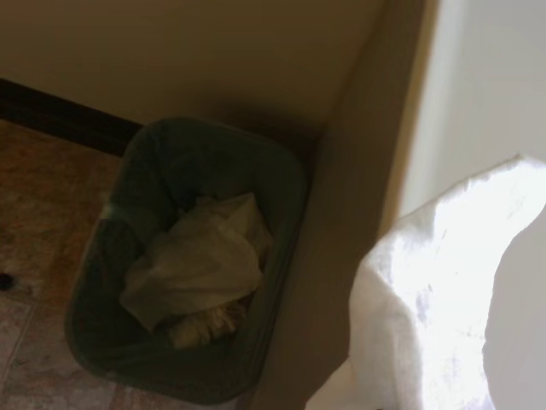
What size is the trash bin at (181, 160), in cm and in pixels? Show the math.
Physical size ≈ 37.2 cm
Opposite edges: (151, 390), (222, 126)
Size in pixels = √((222 - 151)² + (390 - 126)²) = 273 px
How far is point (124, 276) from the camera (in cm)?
81.6
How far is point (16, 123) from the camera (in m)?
1.14
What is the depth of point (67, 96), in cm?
102.6
